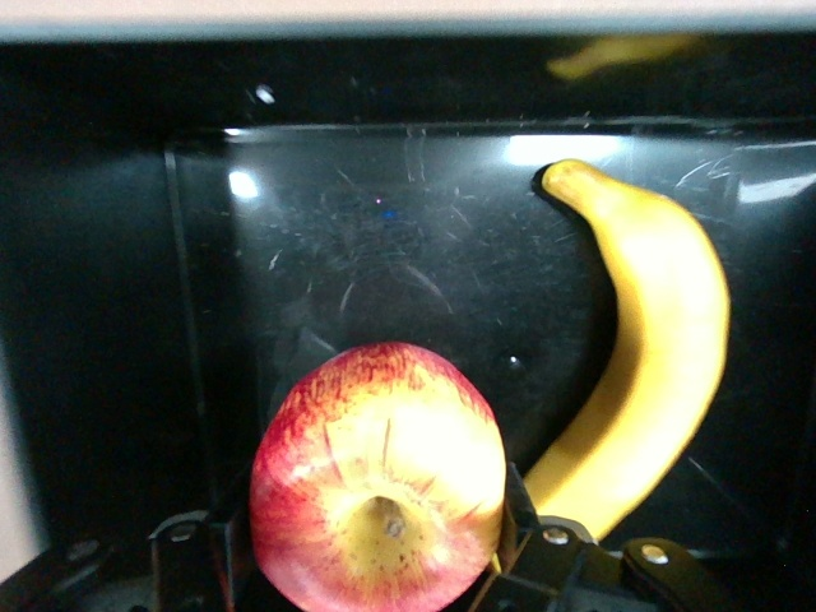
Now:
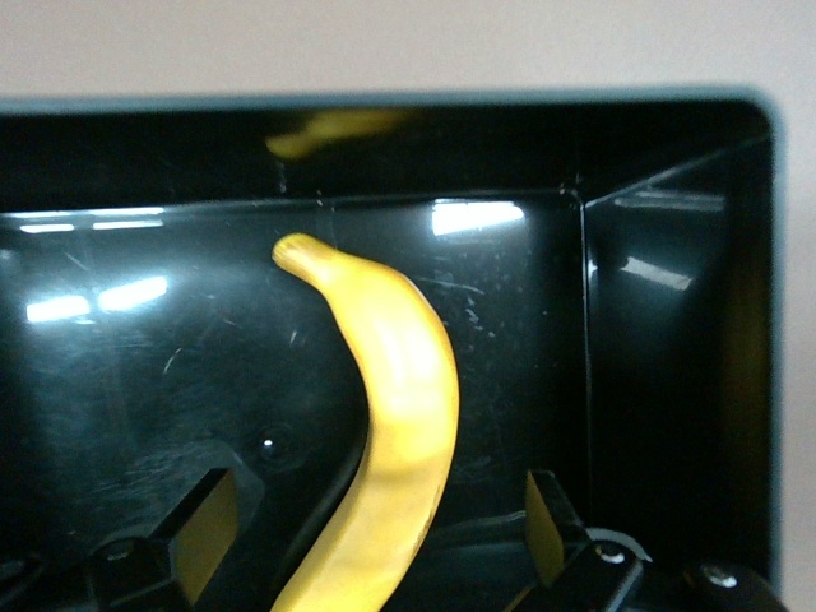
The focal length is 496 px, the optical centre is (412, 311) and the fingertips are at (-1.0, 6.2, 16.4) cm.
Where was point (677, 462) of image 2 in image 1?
out of view
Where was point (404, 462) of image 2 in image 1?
[674, 385]
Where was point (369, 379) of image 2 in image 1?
[639, 305]
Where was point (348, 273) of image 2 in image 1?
[629, 201]
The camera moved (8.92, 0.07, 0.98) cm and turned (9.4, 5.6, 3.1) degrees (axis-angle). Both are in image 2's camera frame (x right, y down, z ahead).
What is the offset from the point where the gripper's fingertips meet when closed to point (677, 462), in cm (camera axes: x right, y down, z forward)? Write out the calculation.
In image 1: out of view, so can't triangulate
Depth ≈ 18.1 cm
Right of the camera ≈ 9.8 cm
Down from the camera ≈ 5.6 cm
Offset = (right, down, depth) − fingertips = (9.8, 5.6, 18.1) − (-1.0, 6.2, 16.4) = (10.8, -0.6, 1.7) cm
Between the fingers? no
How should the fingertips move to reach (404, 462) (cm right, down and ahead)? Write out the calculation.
In image 1: (674, 385)
Lens distortion: small
Without the rotation = (674, 385) rotated by (-9.4, -5.6, -3.1) degrees = (628, 452)
Disparity in x = 628 − 404 = 224 px
Pixels from centre = 628 − 412 = 216 px
Depth = (focal length × move right − pixels from centre × move ahead) / disparity = (496 × 8.92 − 216 × 0.98) / 224 = (4424.32 − 211.68) / 224 = 4212.64 / 224 = 18.8 cm
Right of the camera = (x − centre x) × depth / focal length = (404 − 412) × 18.8 / 496 = -0.3 cm
Down from the camera = (y − centre y) × depth / focal length = (462 − 311) × 18.8 / 496 = 5.7 cm
Offset = (right, down, depth) − fingertips = (-0.3, 5.7, 18.8) − (-1.0, 6.2, 16.4) = (0.7, -0.5, 2.4) cm
Between the fingers? no
